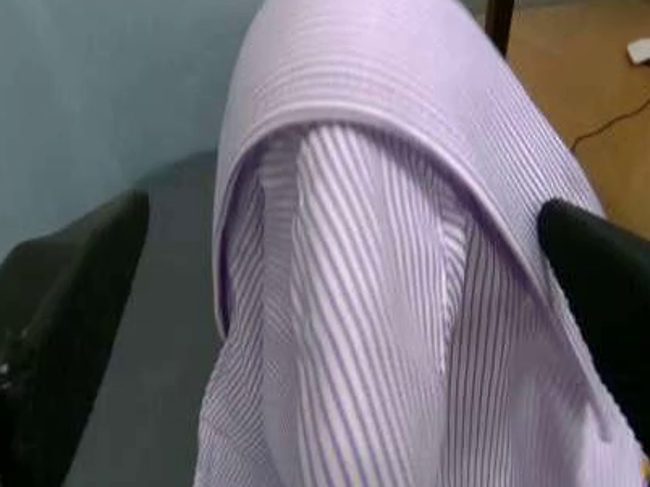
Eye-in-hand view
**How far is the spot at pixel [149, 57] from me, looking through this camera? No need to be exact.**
28 inches

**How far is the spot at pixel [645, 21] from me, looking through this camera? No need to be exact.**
57 inches

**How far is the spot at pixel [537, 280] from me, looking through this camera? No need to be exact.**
5 inches

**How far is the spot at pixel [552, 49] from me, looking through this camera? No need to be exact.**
56 inches

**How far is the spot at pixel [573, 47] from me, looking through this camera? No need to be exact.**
56 inches

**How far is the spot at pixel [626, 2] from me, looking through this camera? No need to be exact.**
59 inches

